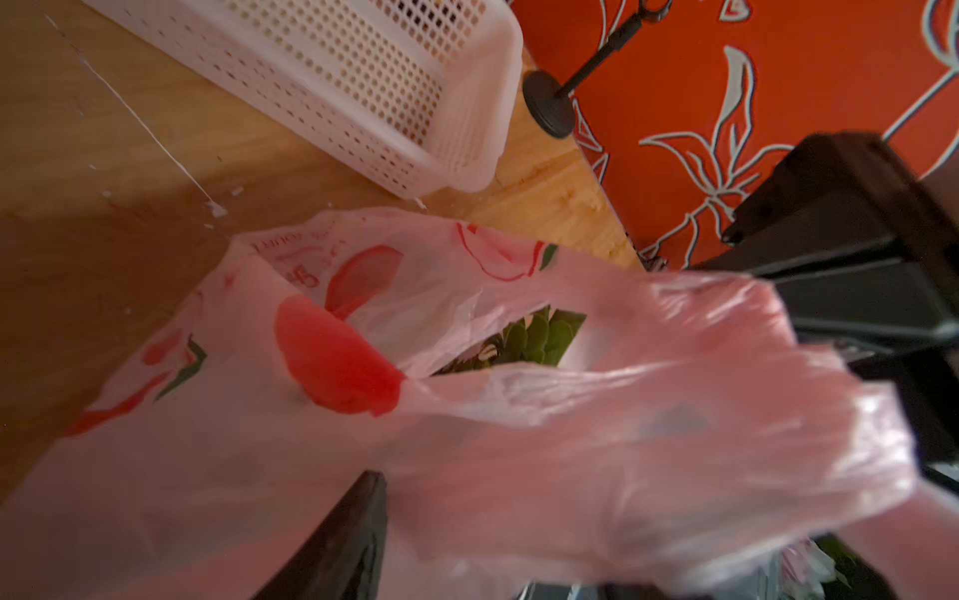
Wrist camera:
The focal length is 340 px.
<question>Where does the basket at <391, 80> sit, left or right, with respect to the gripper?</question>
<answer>Left</answer>
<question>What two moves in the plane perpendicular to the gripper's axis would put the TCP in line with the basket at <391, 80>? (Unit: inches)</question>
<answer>Left: 4.2 in, up: 4.5 in</answer>
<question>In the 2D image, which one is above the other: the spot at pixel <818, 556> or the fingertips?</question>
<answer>The fingertips</answer>
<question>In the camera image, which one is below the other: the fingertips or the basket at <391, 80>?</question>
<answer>The fingertips</answer>
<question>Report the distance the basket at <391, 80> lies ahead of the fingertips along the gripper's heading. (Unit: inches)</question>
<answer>15.1 in</answer>
